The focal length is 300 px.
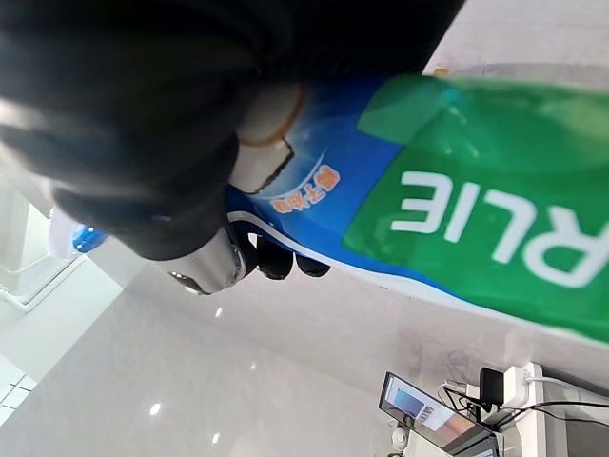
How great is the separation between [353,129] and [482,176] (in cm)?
3.5

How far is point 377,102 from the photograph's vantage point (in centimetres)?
7.9

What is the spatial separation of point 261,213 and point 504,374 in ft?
2.87

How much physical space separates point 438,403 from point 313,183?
800 mm

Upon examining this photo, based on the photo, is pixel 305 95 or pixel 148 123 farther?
pixel 305 95

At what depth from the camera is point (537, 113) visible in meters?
0.07

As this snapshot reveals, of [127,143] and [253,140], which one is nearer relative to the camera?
[127,143]

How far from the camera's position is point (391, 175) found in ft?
0.28

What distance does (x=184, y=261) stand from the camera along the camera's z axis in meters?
0.10

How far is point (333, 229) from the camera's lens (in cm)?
9.7

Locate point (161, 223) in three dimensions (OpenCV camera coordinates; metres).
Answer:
(-0.036, -0.006, 0.084)

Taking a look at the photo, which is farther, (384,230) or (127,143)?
(384,230)

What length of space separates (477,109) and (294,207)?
5.5cm

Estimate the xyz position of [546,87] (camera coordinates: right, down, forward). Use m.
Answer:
(0.056, -0.034, 0.066)

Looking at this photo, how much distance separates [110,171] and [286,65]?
0.05m

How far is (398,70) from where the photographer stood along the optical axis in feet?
0.27

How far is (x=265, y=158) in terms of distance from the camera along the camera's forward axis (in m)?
0.09

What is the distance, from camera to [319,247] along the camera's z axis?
0.335 ft

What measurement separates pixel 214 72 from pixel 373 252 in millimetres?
64

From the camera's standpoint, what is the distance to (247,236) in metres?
0.12

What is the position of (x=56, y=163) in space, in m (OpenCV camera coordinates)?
(-0.053, -0.018, 0.068)
